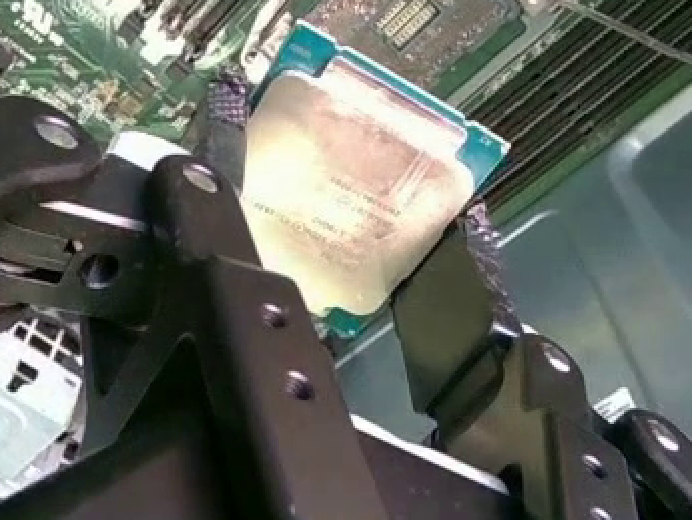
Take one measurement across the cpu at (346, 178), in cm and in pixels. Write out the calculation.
Actual size ≈ 4.3 cm
Edge pixels: (255, 105), (432, 247)
Size in the image = √((432 - 255)² + (247 - 105)²) = 227 px
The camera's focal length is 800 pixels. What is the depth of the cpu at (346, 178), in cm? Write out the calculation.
Distance = focal length × actual size / size in the image = 800 × 4.3 / 227 = 15.2 cm
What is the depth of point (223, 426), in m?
0.075
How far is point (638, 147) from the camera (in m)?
0.288
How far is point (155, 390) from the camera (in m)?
0.092
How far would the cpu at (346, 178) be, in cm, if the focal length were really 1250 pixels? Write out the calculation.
Distance = focal length × actual size / size in the image = 1250 × 4.3 / 227 = 23.7 cm
